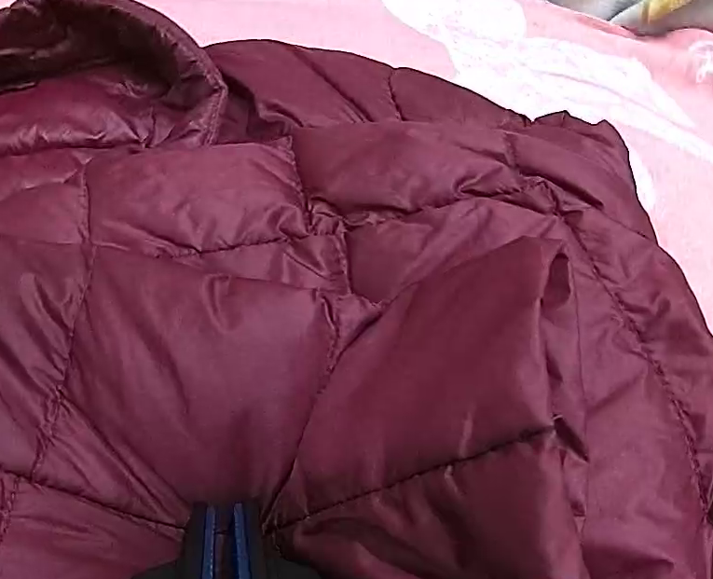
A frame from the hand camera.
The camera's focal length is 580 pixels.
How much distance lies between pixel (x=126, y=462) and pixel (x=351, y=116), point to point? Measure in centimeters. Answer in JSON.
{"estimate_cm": 15.3}

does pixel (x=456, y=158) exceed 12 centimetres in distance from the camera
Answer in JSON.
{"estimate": true}

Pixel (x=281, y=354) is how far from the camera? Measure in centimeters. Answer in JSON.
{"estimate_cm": 11.5}

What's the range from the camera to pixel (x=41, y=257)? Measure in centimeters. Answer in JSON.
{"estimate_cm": 12.2}

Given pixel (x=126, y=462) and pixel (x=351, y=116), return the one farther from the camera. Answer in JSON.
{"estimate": "pixel (x=351, y=116)"}

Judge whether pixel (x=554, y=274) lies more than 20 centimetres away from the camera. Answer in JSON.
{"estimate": false}

